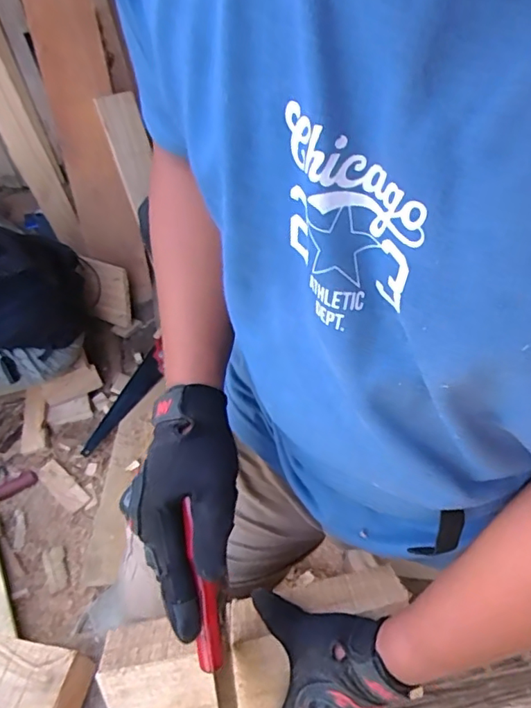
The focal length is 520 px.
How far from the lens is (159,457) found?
1.312 feet

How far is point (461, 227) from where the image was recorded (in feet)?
0.66

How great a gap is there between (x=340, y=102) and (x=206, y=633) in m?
0.36

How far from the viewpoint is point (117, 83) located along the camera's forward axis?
163.6 cm

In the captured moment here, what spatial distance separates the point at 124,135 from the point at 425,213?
1.50 meters

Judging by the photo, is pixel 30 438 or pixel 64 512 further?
pixel 30 438

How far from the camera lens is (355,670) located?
0.41 m

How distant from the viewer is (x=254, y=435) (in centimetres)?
51.8

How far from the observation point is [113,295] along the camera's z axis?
5.457ft

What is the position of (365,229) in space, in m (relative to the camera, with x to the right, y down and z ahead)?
(0.048, -0.060, 0.251)

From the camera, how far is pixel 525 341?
20.8 cm

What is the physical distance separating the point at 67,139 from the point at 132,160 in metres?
0.18

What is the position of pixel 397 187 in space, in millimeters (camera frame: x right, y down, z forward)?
(55, -69, 217)

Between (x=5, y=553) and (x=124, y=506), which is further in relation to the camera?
(x=5, y=553)

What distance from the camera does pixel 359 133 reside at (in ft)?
0.72

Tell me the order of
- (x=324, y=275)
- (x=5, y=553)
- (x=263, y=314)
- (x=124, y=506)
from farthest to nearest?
1. (x=5, y=553)
2. (x=124, y=506)
3. (x=263, y=314)
4. (x=324, y=275)

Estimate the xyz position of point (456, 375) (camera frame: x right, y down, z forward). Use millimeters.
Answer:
(91, 10, 245)

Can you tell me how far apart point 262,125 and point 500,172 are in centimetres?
11.9

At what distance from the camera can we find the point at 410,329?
252 mm

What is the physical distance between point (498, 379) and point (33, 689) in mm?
557

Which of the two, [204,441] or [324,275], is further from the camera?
[204,441]

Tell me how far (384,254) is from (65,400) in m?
1.50

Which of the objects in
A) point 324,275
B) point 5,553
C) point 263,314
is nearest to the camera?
point 324,275
